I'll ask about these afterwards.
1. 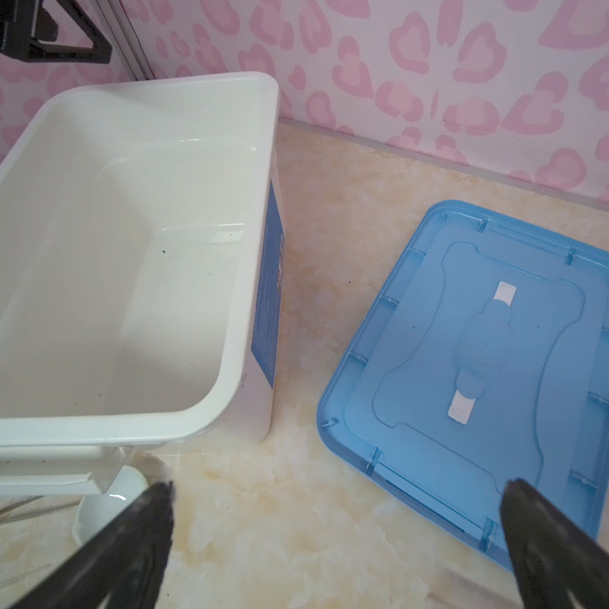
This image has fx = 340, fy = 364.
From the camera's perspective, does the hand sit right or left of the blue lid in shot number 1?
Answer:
left
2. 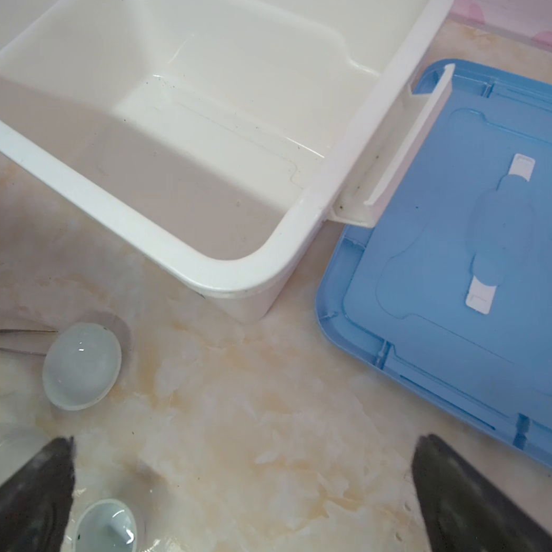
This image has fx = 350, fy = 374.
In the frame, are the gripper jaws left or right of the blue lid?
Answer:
left
